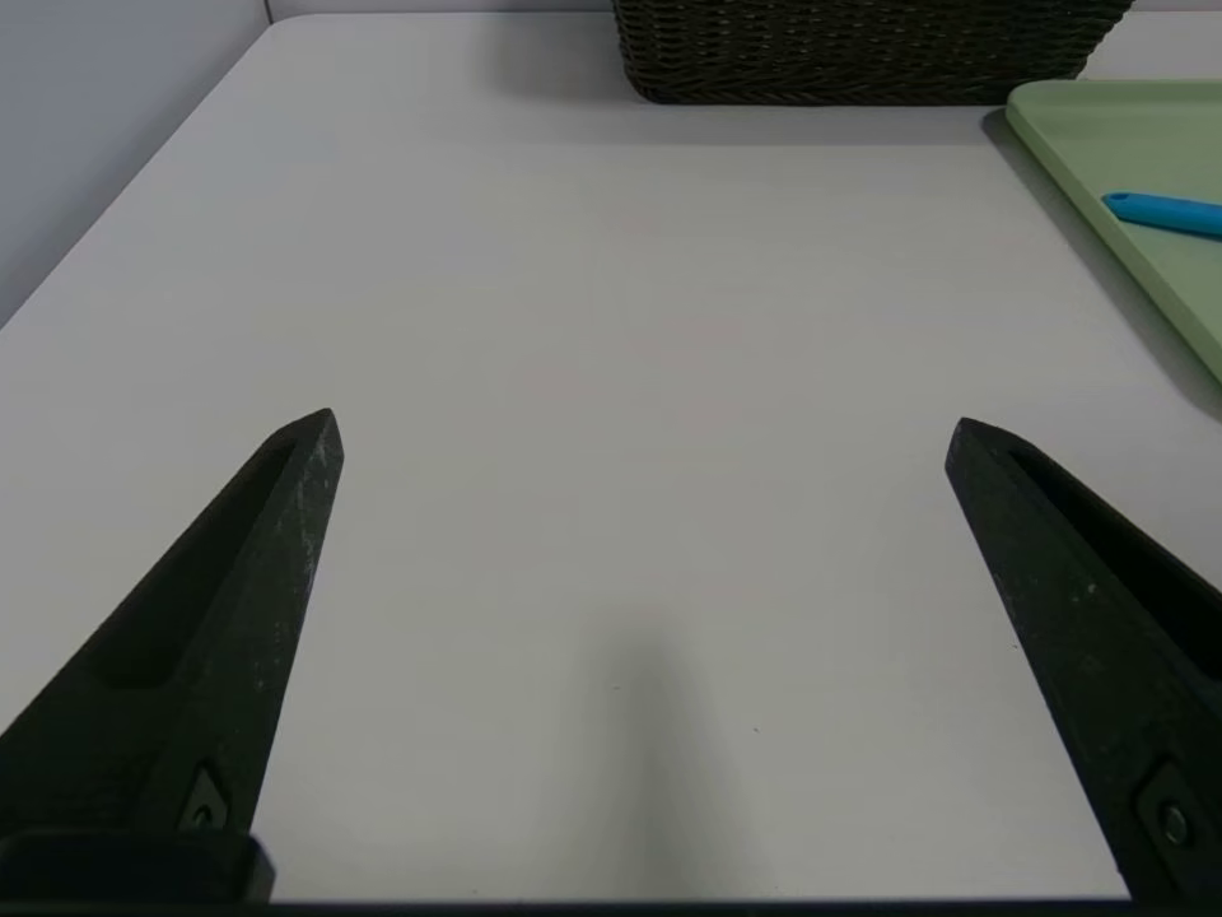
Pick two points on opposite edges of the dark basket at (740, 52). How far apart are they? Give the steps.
Actual size ~ 23.5 cm
Opposite edges: (623, 52), (1091, 52)
Size in pixels = 1091 - 623 = 468 px
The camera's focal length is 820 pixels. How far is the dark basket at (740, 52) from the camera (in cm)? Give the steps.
Distance = focal length * actual size / size in pixels = 820 * 23.5 / 468 = 41.2 cm
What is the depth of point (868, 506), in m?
0.234
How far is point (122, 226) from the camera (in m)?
0.359
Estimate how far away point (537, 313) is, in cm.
30.4
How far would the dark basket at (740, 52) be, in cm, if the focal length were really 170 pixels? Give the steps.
Distance = focal length * actual size / size in pixels = 170 * 23.5 / 468 = 8.5 cm
